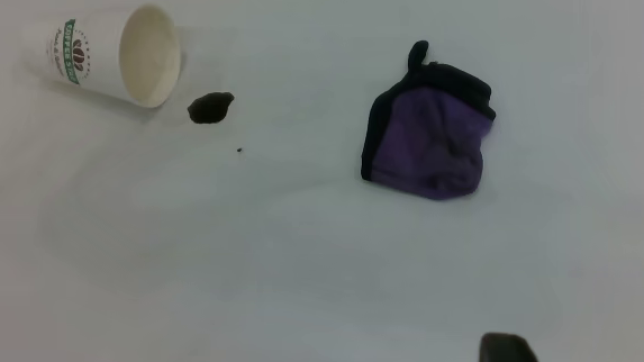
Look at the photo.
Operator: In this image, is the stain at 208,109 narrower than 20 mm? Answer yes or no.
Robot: no
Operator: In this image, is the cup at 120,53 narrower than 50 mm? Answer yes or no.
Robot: no
